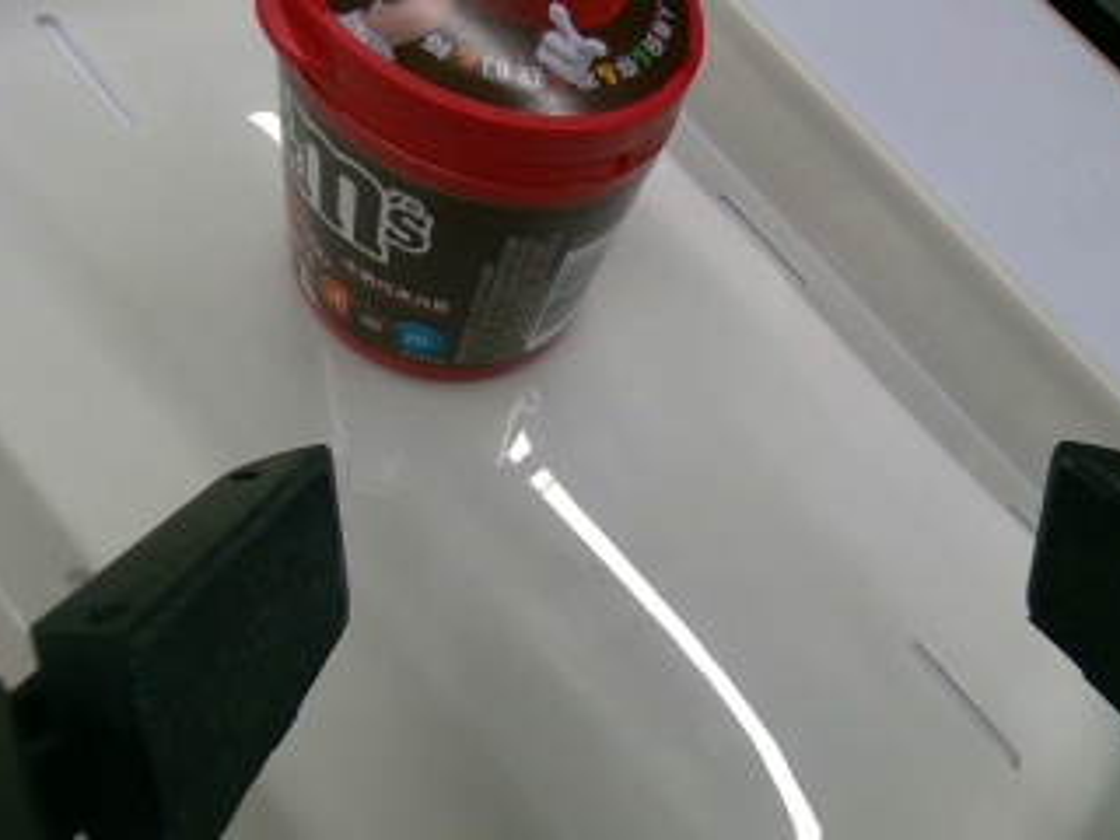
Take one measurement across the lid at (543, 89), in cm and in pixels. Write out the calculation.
Physical size ~ 5.3 cm
Edges: (316, 89), (684, 89)
Size in the image = 684 - 316 = 368 px
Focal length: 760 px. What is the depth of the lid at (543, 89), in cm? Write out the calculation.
Distance from the camera = focal length * physical size / size in the image = 760 * 5.3 / 368 = 10.9 cm
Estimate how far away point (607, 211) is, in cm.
12.7
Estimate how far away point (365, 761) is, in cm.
13.3
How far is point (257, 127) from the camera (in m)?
0.18
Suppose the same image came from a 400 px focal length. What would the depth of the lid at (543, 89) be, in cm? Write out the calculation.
Distance from the camera = focal length * physical size / size in the image = 400 * 5.3 / 368 = 5.8 cm
